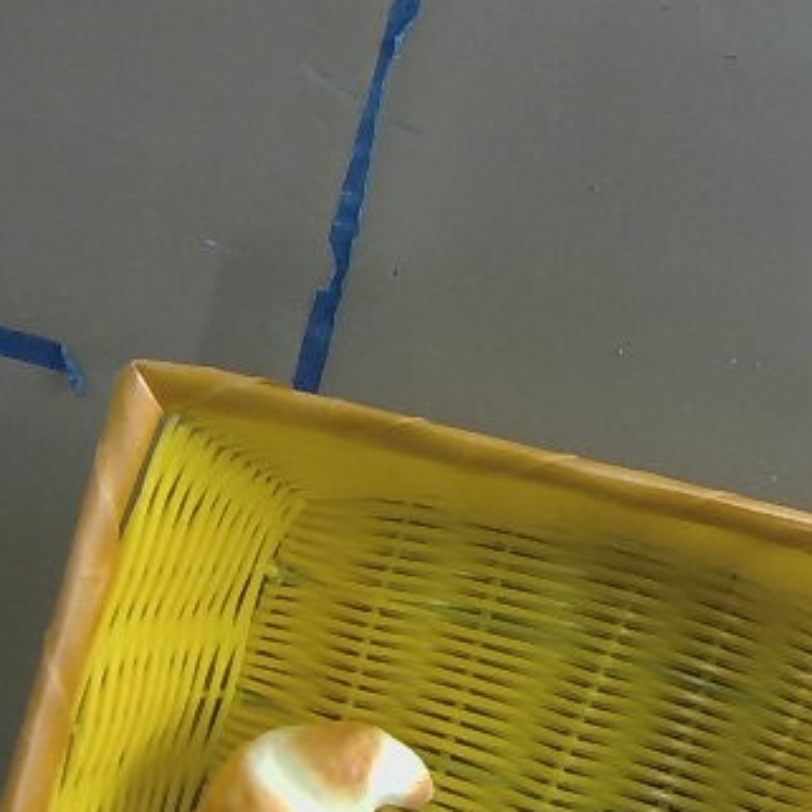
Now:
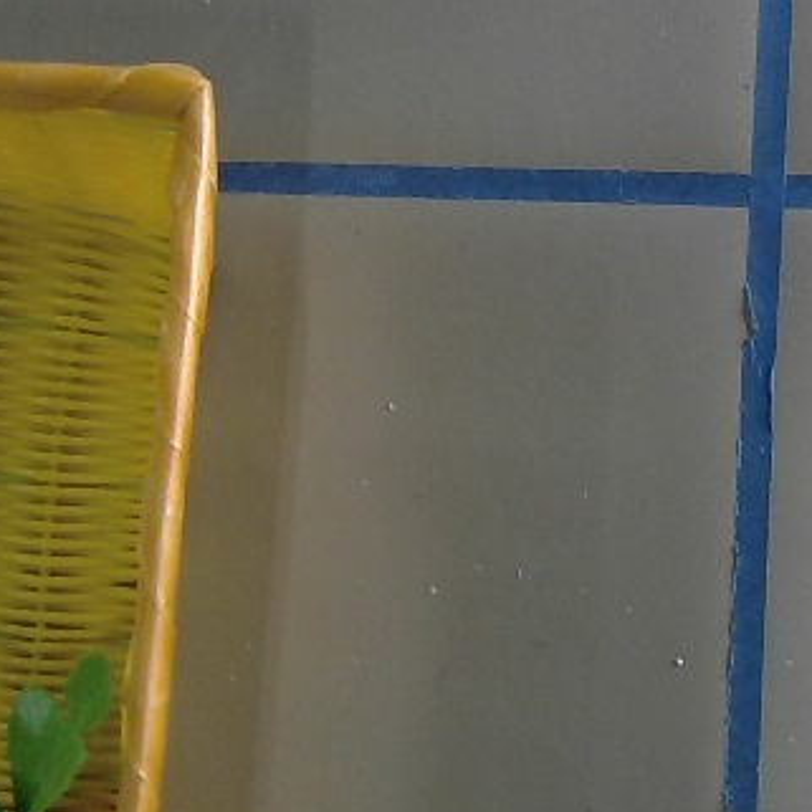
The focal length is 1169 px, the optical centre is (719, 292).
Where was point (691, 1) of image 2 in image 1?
out of view
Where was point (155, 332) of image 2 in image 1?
out of view
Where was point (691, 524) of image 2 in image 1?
out of view
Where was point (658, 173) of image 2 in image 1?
out of view
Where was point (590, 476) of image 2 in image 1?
out of view
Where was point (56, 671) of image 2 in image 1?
out of view
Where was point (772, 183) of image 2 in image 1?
out of view
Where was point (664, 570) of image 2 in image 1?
out of view
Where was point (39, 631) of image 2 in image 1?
out of view
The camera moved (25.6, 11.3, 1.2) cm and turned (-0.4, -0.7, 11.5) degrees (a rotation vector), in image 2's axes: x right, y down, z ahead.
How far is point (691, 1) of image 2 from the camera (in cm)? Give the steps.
Same point in image 1: out of view, so can't triangulate
Estimated depth ≈ 35.4 cm
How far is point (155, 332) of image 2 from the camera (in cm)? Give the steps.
Same point in image 1: out of view, so can't triangulate
Estimated depth ≈ 35.9 cm
